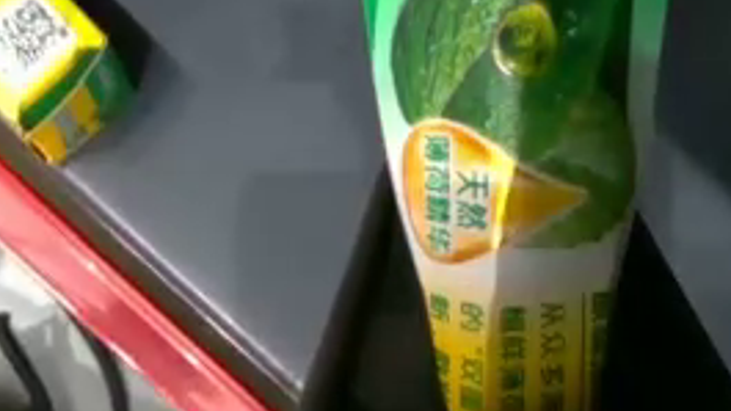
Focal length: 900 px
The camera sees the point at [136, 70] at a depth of 0.28 metres.
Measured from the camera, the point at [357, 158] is 0.28 metres away.
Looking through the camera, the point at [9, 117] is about 0.26 metres away.
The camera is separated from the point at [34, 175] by 0.28 metres.
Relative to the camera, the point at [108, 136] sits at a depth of 0.28 metres.
